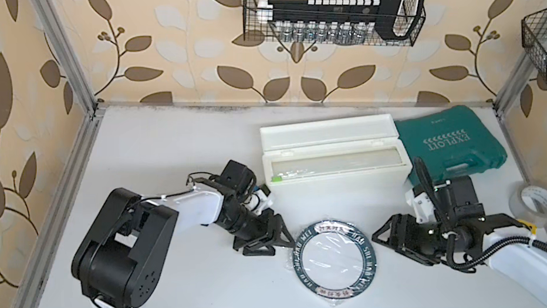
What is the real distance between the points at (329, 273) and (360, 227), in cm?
12.8
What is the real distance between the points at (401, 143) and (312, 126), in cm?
21.9
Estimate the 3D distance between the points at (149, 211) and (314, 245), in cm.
47.8
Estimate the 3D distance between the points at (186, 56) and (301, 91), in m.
0.338
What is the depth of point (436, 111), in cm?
117.8
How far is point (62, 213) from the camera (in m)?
1.039
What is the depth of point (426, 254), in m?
0.788
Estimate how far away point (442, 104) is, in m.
1.241
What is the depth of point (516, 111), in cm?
121.0
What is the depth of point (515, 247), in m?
0.579
